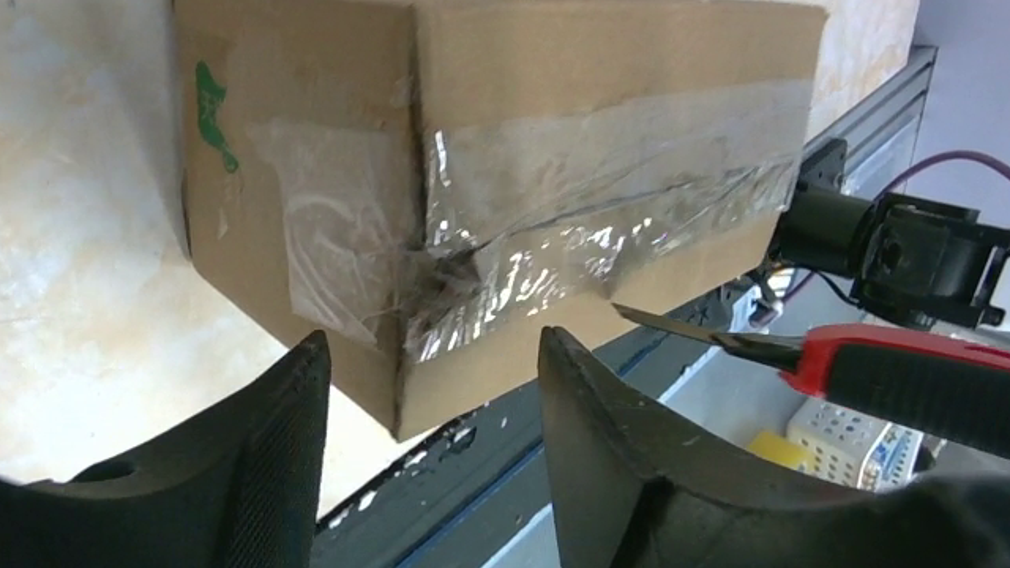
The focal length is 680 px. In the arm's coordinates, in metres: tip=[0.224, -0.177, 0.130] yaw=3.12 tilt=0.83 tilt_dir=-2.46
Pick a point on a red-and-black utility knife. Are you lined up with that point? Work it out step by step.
Red-and-black utility knife: at (1001, 401)
Going straight down, the gripper lands at: (438, 344)
Gap right in the picture ≈ 0.070 m
Gap up in the picture ≈ -0.001 m
Picture right, in the arm's axes = (cos(yaw), sin(yaw)) = (cos(3.12), sin(3.12)) = (-1.000, 0.022)
Picture up, in the arm's axes = (-sin(yaw), cos(yaw)) = (-0.022, -1.000)
Move = gap right · picture right + gap up · picture up = 0.070 · (-1.000, 0.022) + (-0.001) · (-0.022, -1.000) = (-0.070, 0.003) m
Target = tip + move = (0.224, -0.177) + (-0.070, 0.003) = (0.154, -0.174) m
Distance to move = √((-0.070)² + 0.003²) = 0.070 m
Lined up (within 0.02 m)? 0.070 ≥ 0.02, so no
